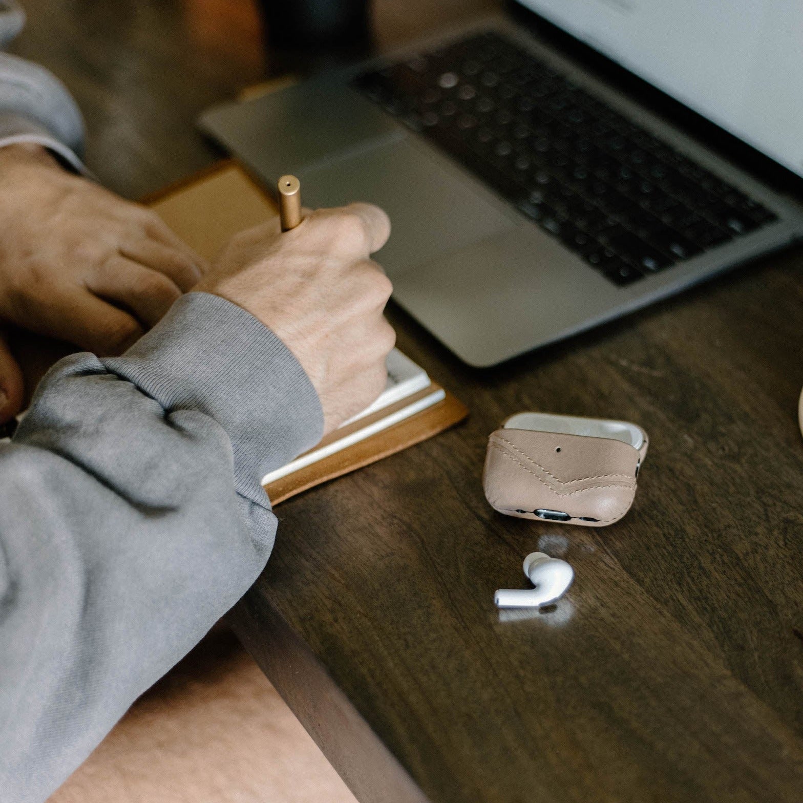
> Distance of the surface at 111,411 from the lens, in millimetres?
487
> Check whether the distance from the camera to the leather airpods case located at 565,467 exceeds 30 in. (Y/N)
N.
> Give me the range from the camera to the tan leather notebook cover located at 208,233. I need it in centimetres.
66.8
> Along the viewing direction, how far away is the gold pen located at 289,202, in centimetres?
54.0
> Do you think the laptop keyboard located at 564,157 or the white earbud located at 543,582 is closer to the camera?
white earbud
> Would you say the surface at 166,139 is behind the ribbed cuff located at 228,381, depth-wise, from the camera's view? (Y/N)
Y.
